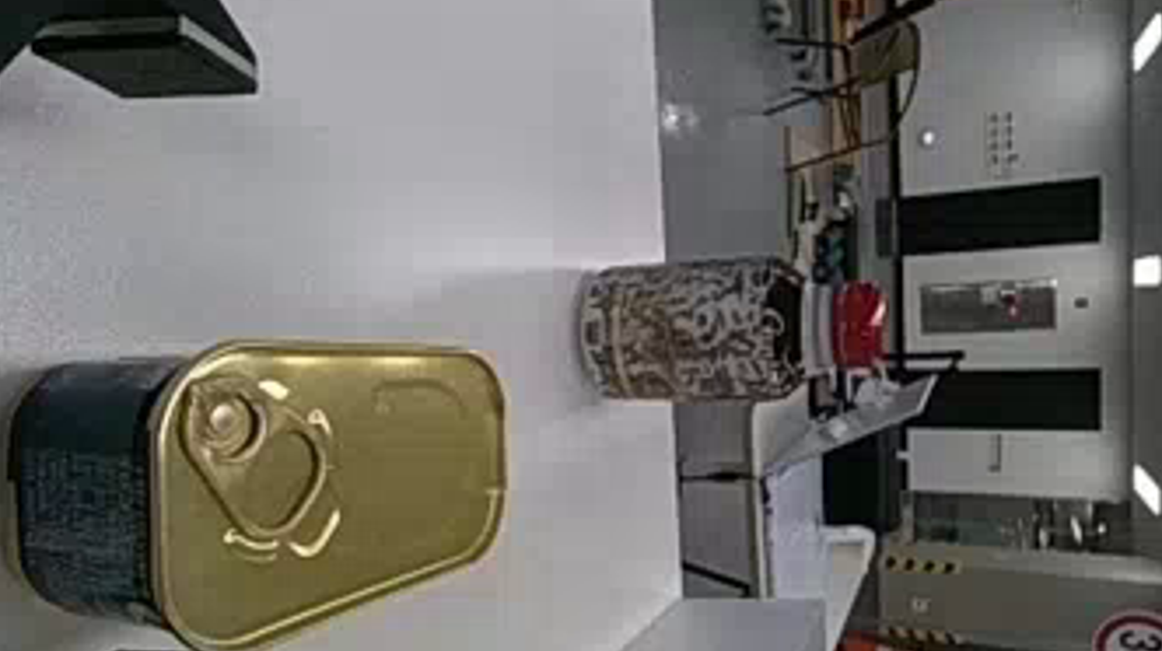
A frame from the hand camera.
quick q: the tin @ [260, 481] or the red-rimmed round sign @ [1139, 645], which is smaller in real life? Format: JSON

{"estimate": "tin"}

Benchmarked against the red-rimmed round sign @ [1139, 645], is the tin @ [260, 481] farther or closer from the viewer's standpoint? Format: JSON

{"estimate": "closer"}

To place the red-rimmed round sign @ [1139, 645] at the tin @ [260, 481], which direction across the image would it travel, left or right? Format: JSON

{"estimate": "left"}

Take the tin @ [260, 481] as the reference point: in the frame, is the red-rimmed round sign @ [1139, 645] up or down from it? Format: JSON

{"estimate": "down"}

